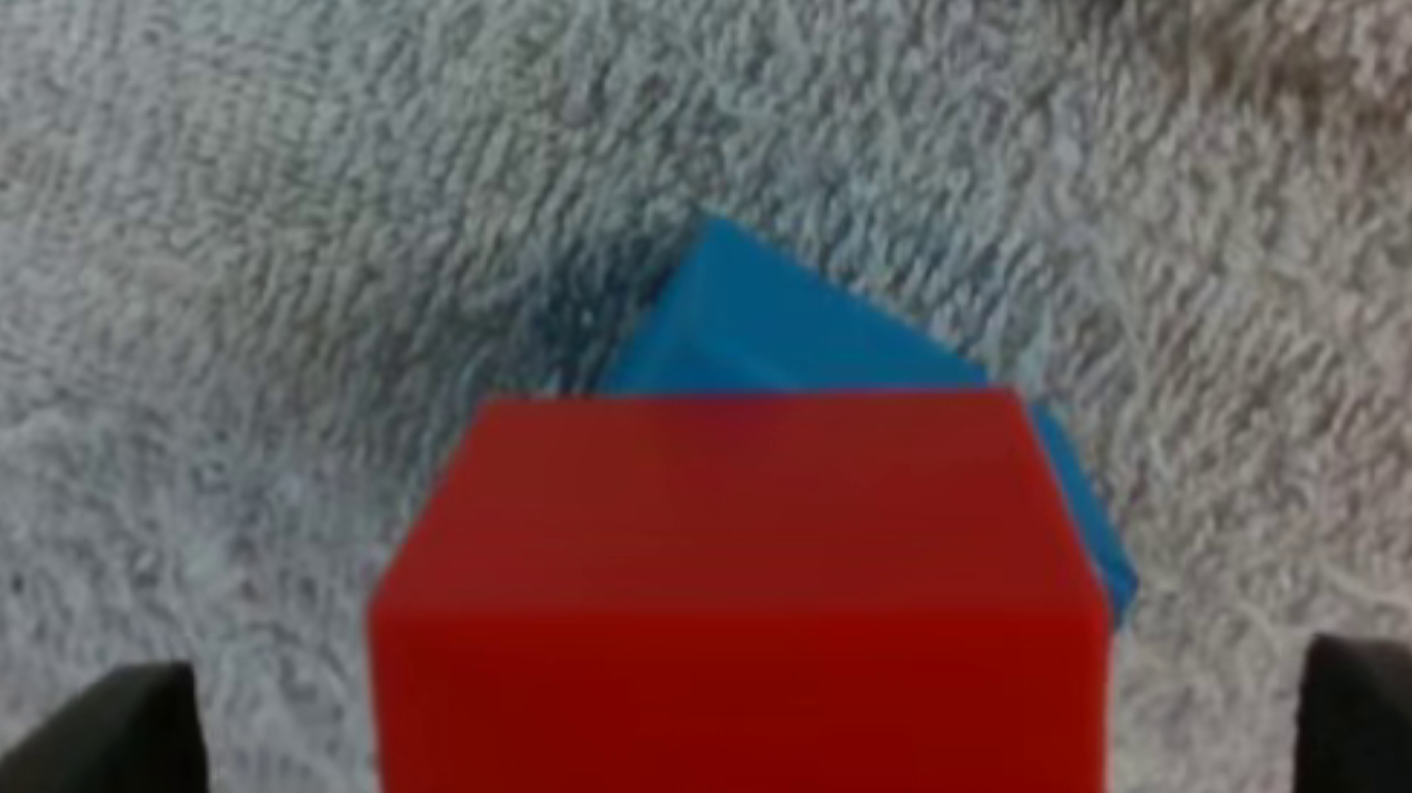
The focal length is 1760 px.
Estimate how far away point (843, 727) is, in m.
0.087
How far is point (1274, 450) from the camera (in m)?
0.166
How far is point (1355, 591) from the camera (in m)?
0.171
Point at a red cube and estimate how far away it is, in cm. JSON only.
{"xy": [739, 669], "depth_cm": 8.6}
